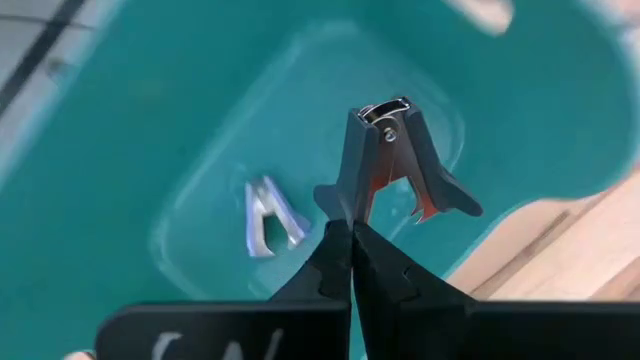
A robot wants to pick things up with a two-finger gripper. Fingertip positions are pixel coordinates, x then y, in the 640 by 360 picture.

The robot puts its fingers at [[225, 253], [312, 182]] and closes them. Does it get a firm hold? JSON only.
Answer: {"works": true}

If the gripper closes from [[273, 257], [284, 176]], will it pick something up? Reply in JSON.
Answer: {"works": false, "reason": "slips"}

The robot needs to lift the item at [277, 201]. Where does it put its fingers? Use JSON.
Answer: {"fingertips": [[235, 245], [299, 190]]}

